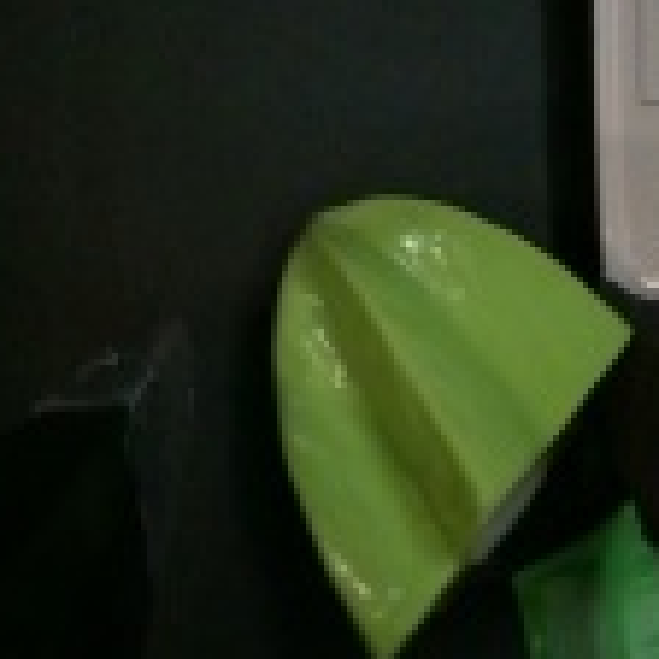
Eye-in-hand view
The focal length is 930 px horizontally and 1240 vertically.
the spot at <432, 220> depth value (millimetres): 141
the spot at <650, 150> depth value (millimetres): 145
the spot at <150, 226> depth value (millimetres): 159
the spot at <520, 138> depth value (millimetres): 160
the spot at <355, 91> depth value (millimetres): 159
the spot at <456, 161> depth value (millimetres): 159
